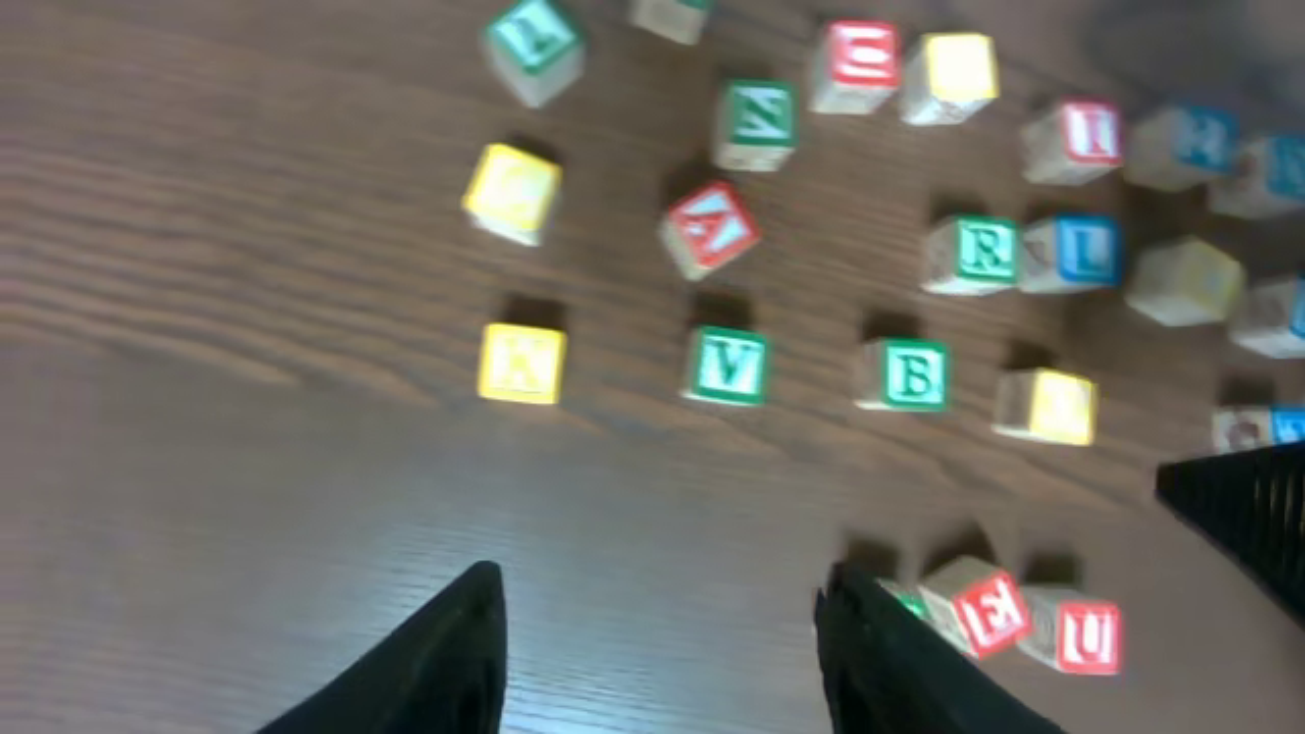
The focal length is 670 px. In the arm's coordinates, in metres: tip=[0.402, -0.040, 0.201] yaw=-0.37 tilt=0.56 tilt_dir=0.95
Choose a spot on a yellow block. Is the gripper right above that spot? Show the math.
Yellow block: at (523, 349)
Spot straight below the gripper: (582, 481)
Offset right in the image ≈ -0.027 m
Offset up in the image ≈ 0.056 m
Image right, in the arm's axes = (cos(yaw), sin(yaw)) = (cos(-0.37), sin(-0.37)) = (0.932, -0.362)
Image up, in the arm's axes = (-sin(yaw), cos(yaw)) = (0.362, 0.932)
Move = offset right × image right + offset up × image up = -0.027 × (0.932, -0.362) + 0.056 × (0.362, 0.932) = (-0.005, 0.062) m
Goal = tip + move = (0.402, -0.040) + (-0.005, 0.062) = (0.397, 0.022) m
Length of the move = √((-0.005)² + 0.062²) = 0.062 m
Lined up (within 0.02 m)? 0.062 ≥ 0.02, so no
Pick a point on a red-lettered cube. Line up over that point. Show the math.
Red-lettered cube: at (853, 64)
Spot straight below the gripper: (582, 481)
Offset right in the image ≈ 0.115 m
Offset up in the image ≈ 0.188 m
Image right, in the arm's axes = (cos(yaw), sin(yaw)) = (cos(-0.37), sin(-0.37)) = (0.932, -0.362)
Image up, in the arm's axes = (-sin(yaw), cos(yaw)) = (0.362, 0.932)
Move = offset right × image right + offset up × image up = 0.115 × (0.932, -0.362) + 0.188 × (0.362, 0.932) = (0.175, 0.134) m
Goal = tip + move = (0.402, -0.040) + (0.175, 0.134) = (0.577, 0.094) m
Length of the move = √(0.175² + 0.134²) = 0.220 m
Lined up before the move (within 0.02 m)? 0.220 ≥ 0.02, so no
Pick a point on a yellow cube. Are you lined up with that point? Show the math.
Yellow cube: at (510, 196)
Spot straight below the gripper: (582, 481)
Offset right in the image ≈ -0.034 m
Offset up in the image ≈ 0.118 m
Image right, in the arm's axes = (cos(yaw), sin(yaw)) = (cos(-0.37), sin(-0.37)) = (0.932, -0.362)
Image up, in the arm's axes = (-sin(yaw), cos(yaw)) = (0.362, 0.932)
Move = offset right × image right + offset up × image up = -0.034 × (0.932, -0.362) + 0.118 × (0.362, 0.932) = (0.011, 0.122) m
Goal = tip + move = (0.402, -0.040) + (0.011, 0.122) = (0.413, 0.082) m
Length of the move = √(0.011² + 0.122²) = 0.122 m
Lined up (within 0.02 m)? 0.122 ≥ 0.02, so no
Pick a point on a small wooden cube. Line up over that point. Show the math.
Small wooden cube: at (533, 41)
Spot straight below the gripper: (582, 481)
Offset right in the image ≈ -0.027 m
Offset up in the image ≈ 0.185 m
Image right, in the arm's axes = (cos(yaw), sin(yaw)) = (cos(-0.37), sin(-0.37)) = (0.932, -0.362)
Image up, in the arm's axes = (-sin(yaw), cos(yaw)) = (0.362, 0.932)
Move = offset right × image right + offset up × image up = -0.027 × (0.932, -0.362) + 0.185 × (0.362, 0.932) = (0.042, 0.182) m
Goal = tip + move = (0.402, -0.040) + (0.042, 0.182) = (0.444, 0.142) m
Length of the move = √(0.042² + 0.182²) = 0.187 m
Lined up before the move (within 0.02 m)? 0.187 ≥ 0.02, so no
